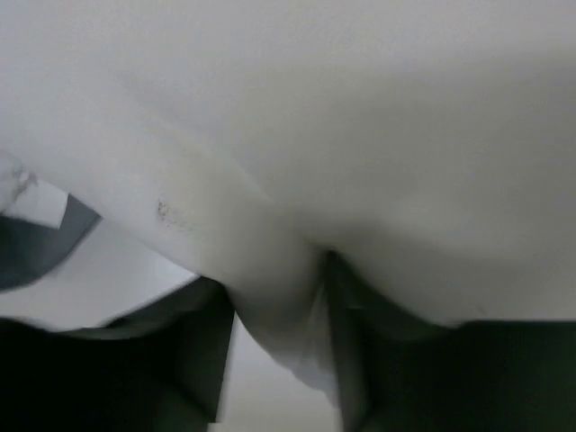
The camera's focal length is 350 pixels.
Q1. Find the distance between the surface at <292, 258> and the camera. Measure in millimeters.
A1. 138 millimeters

Q2. Please report the distance between the lens and the surface at <139, 169>. Measure in millimeters.
A2. 131 millimeters

Q3. How far into the scene is the surface at <184, 238>, counting from the camera? Measure in millimeters.
A3. 131 millimeters

Q4. In three-dimensional space, how far apart are the surface at <295, 166> and the surface at <178, 275>? Measure in millimeters.
A4. 216 millimeters

